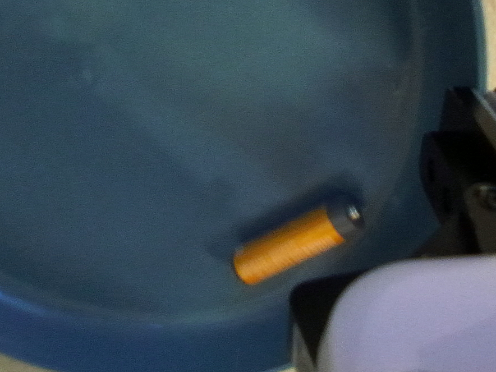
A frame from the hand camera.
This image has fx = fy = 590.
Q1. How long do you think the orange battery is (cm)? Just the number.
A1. 5.4

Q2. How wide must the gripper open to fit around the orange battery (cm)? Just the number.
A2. 1.5

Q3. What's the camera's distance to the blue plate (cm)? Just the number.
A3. 20.7

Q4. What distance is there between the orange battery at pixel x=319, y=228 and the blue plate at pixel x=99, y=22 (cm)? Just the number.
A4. 11.0

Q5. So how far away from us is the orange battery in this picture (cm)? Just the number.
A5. 22.1

